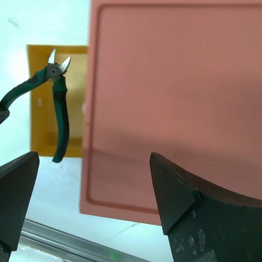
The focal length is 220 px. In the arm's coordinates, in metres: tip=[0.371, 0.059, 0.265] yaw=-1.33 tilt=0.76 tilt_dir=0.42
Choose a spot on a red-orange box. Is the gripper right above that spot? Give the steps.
Red-orange box: at (178, 98)
Spot straight below the gripper: (101, 146)
Gap right in the image ≈ 0.060 m
Gap up in the image ≈ 0.040 m
Image right, in the arm's axes = (cos(yaw), sin(yaw)) = (cos(-1.33), sin(-1.33)) = (0.238, -0.971)
Image up, in the arm's axes = (-sin(yaw), cos(yaw)) = (0.971, 0.238)
Move = gap right × image right + gap up × image up = 0.060 × (0.238, -0.971) + 0.040 × (0.971, 0.238) = (0.053, -0.049) m
Goal = tip + move = (0.371, 0.059) + (0.053, -0.049) = (0.424, 0.010) m
Length of the move = √(0.053² + (-0.049)²) = 0.072 m
Lined up (within 0.02 m)? 0.072 ≥ 0.02, so no
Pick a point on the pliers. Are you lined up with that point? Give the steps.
Pliers: at (59, 104)
Spot straight below the gripper: (101, 146)
Gap right in the image ≈ -0.073 m
Gap up in the image ≈ 0.034 m
Image right, in the arm's axes = (cos(yaw), sin(yaw)) = (cos(-1.33), sin(-1.33)) = (0.238, -0.971)
Image up, in the arm's axes = (-sin(yaw), cos(yaw)) = (0.971, 0.238)
Move = gap right × image right + gap up × image up = -0.073 × (0.238, -0.971) + 0.034 × (0.971, 0.238) = (0.016, 0.079) m
Goal = tip + move = (0.371, 0.059) + (0.016, 0.079) = (0.387, 0.138) m
Length of the move = √(0.016² + 0.079²) = 0.081 m
Lined up (within 0.02 m)? 0.081 ≥ 0.02, so no
